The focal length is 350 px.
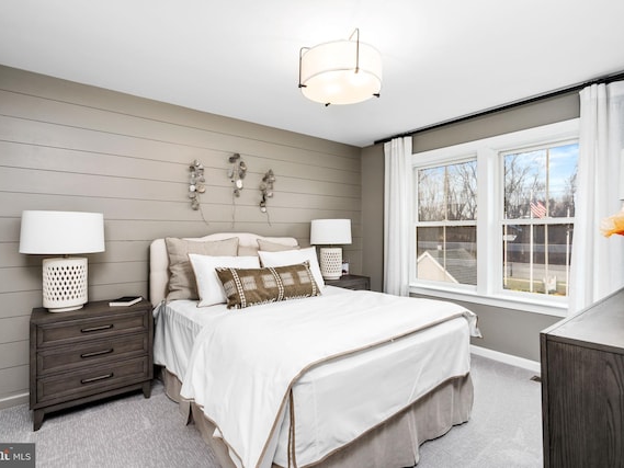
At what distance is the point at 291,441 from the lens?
4.45 ft

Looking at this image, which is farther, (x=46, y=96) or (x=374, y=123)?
(x=374, y=123)

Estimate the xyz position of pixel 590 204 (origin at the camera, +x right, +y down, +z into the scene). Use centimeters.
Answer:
(220, -23, 275)

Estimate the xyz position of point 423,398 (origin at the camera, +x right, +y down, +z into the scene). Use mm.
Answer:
(648, 952, 2009)

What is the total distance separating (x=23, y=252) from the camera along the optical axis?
88.9 inches

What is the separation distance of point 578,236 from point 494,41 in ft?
5.60

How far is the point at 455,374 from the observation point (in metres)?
2.15

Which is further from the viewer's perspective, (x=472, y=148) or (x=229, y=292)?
(x=472, y=148)

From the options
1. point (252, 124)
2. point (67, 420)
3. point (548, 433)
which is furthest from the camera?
point (252, 124)

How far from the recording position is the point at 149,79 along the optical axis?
2.71 metres

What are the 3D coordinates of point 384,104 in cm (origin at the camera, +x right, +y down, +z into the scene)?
(68, -121, 325)

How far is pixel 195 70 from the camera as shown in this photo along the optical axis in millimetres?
2580

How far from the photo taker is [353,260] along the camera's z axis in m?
4.75

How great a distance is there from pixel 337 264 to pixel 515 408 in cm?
211

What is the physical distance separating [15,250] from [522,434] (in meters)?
3.64

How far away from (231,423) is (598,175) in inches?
122

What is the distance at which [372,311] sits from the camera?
2.24 meters

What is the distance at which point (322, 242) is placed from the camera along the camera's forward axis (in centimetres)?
397

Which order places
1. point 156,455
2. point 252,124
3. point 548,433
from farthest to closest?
point 252,124 > point 156,455 > point 548,433

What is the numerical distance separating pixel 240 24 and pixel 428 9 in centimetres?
106

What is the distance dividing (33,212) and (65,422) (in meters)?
1.40

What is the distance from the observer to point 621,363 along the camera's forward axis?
88cm

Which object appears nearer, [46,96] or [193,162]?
[46,96]
